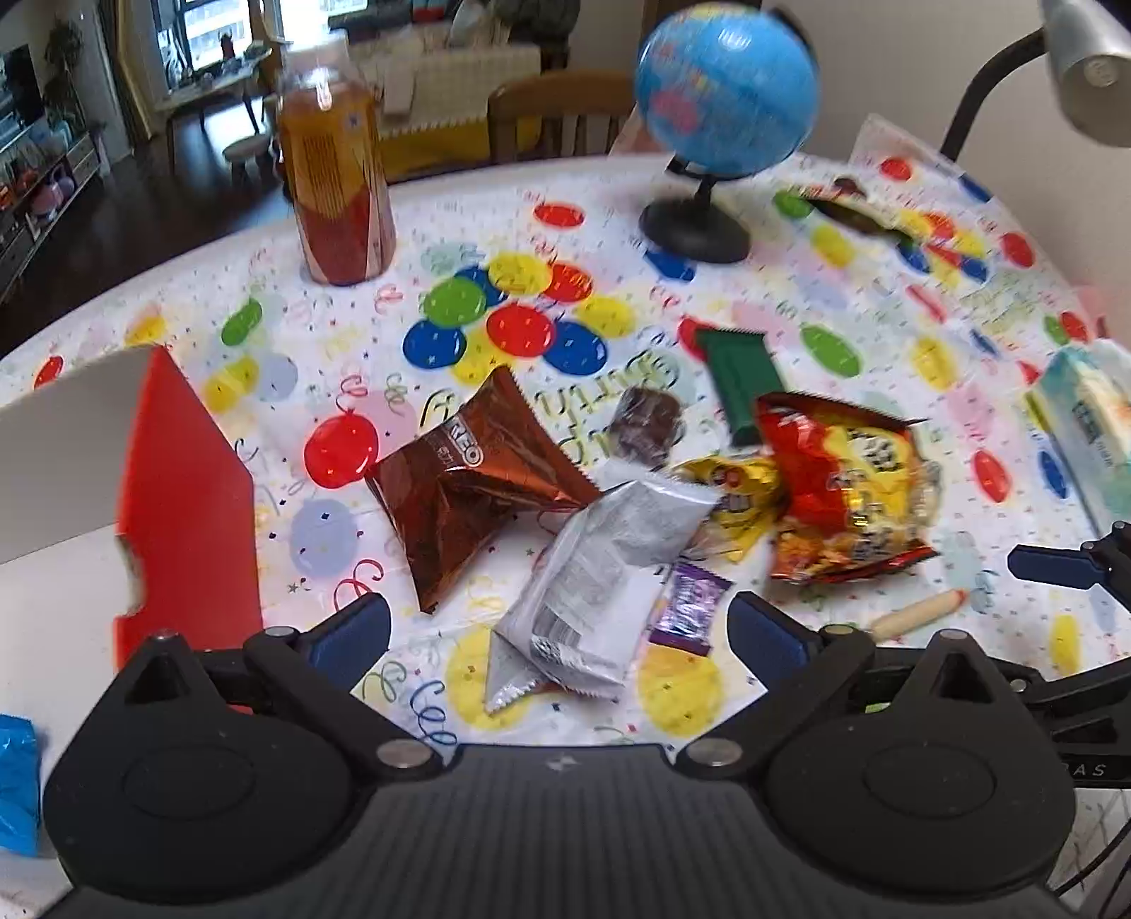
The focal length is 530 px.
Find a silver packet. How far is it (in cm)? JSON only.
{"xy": [601, 566], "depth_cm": 22.5}
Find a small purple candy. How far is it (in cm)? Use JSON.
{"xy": [690, 601], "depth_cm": 23.1}
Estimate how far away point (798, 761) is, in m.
0.054
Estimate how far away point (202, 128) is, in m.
2.541
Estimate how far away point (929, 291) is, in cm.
40.4
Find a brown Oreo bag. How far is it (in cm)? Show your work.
Position in the image: (474, 488)
Endpoints: (401, 543), (547, 432)
Size in the image = sqrt((547 - 401)**2 + (543 - 432)**2) = 183 px
Actual size ~ 8.0 cm
Depth = focal length * actual size / size in the image = 530 * 8.0 / 183 = 23.2 cm
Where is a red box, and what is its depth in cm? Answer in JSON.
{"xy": [188, 510], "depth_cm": 17.4}
